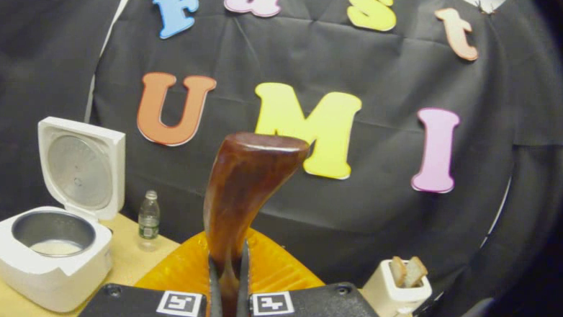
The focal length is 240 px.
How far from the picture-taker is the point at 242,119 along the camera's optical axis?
0.742 m

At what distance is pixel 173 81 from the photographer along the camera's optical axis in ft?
2.407

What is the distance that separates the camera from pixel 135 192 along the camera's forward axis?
2.480ft

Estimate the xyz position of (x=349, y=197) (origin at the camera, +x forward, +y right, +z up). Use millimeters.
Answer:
(698, 219, -140)

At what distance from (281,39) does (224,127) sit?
0.417m

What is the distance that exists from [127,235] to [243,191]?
77.5cm

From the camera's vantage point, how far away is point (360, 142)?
700 mm

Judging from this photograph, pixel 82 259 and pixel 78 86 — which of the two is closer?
pixel 82 259

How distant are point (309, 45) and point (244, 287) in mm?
820

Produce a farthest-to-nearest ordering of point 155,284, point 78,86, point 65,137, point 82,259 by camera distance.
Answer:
point 78,86 > point 65,137 > point 82,259 > point 155,284

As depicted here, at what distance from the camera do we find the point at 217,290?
80mm

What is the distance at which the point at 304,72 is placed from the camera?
2.371 ft

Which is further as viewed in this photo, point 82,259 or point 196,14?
point 196,14

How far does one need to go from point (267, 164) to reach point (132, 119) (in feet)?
2.972

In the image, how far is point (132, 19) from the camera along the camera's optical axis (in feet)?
2.463

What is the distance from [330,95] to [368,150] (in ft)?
0.755

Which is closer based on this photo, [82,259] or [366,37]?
[82,259]

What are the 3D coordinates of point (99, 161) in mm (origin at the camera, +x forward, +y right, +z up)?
(351, -354, -15)

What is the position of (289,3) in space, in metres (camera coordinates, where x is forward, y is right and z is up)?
(0.717, 0.076, 0.681)

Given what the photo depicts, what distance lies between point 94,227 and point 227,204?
1.647 ft

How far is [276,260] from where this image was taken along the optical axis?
10.9 centimetres

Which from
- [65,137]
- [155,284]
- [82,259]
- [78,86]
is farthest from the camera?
[78,86]

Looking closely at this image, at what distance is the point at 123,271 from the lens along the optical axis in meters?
0.430
